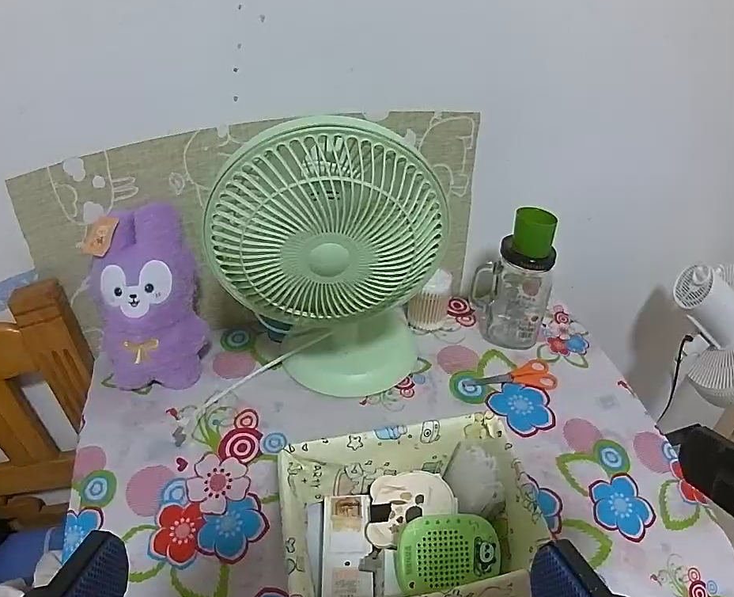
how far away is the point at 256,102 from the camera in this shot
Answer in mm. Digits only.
523
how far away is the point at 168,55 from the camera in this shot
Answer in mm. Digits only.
461
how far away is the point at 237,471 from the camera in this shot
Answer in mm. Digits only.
472
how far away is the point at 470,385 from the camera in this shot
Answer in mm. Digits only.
587
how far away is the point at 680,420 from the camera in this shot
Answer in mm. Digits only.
1271
